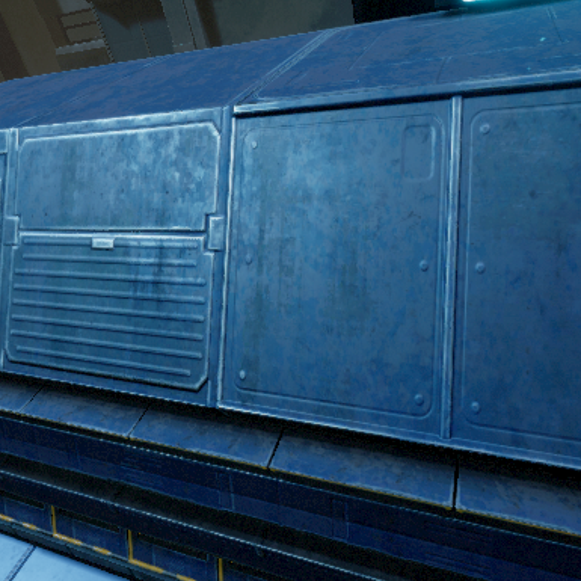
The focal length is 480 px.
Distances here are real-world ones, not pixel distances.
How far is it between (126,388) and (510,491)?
117 centimetres

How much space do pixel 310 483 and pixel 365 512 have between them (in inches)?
7.4

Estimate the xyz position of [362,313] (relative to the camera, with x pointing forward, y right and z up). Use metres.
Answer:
(1.31, 0.20, -0.06)

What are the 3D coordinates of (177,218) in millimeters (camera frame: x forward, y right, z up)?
(1538, -364, 239)

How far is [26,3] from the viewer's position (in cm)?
1791

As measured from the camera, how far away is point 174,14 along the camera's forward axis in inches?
448

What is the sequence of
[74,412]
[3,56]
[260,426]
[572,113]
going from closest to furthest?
1. [572,113]
2. [260,426]
3. [74,412]
4. [3,56]

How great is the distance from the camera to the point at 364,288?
131cm

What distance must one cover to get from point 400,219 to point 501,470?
2.26 ft

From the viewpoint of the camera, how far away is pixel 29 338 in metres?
1.79

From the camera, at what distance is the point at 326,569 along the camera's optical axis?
174cm

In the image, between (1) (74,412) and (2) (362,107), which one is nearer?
(2) (362,107)

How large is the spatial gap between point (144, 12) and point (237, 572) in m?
14.0

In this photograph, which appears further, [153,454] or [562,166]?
[153,454]

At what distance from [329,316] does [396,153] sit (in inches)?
18.8

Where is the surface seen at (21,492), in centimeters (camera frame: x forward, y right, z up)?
(241, -130, -97)

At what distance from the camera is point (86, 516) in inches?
90.2

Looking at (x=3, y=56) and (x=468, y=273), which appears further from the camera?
(x=3, y=56)

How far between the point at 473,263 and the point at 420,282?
0.45 feet

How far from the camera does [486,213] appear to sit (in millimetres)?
1188

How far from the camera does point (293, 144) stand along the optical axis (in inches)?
54.4

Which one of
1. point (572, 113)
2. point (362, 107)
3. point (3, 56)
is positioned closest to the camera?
point (572, 113)

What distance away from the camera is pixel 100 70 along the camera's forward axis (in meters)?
2.71
